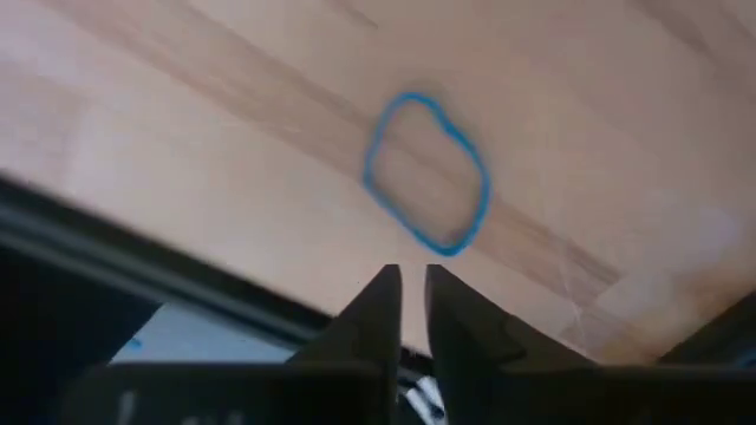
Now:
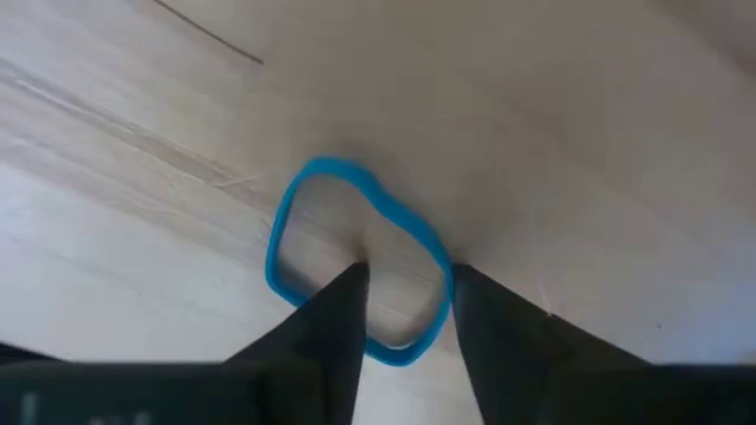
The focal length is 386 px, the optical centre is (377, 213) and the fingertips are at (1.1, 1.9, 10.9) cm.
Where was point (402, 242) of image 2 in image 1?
[454, 156]
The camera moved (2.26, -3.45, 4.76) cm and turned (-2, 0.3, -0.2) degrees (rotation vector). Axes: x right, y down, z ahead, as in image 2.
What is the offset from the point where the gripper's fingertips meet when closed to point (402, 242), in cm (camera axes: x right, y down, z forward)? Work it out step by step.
Same point in image 1: (454, 156)
Lens distortion: small
Corrected for the turn = (454, 156) rotated by (2, -0.3, 0.2) degrees = (453, 142)
Shift in y = 142 - 242 = -100 px
Pixels from centre = 142 - 213 = -71 px
Depth = (focal length * move down - pixels from centre * move ahead) / shift = (386 * (-3.45) - (-71) * 4.76) / (-100) = (-1331.7 - (-337.96)) / (-100) = -993.74 / (-100) = 9.9 cm
Right of the camera = (x - centre x) * depth / focal length = (402 - 377) * 9.9 / 386 = 0.6 cm
Down from the camera = (y - centre y) * depth / focal length = (242 - 213) * 9.9 / 386 = 0.7 cm
From the fingertips = (right, down, depth) - fingertips = (0.6, 0.7, 9.9) - (1.1, 1.9, 10.9) = (-0.5, -1.2, -1.0) cm
Between the fingers? maybe
